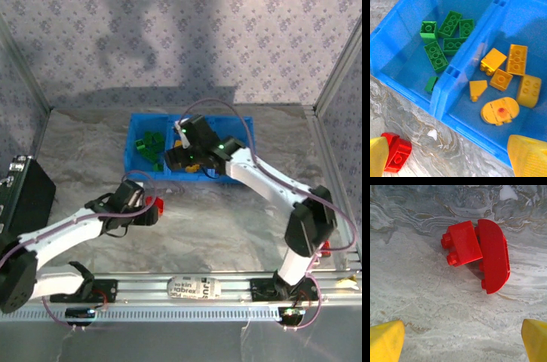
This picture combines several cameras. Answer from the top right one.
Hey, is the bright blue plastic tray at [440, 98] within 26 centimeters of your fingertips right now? Yes.
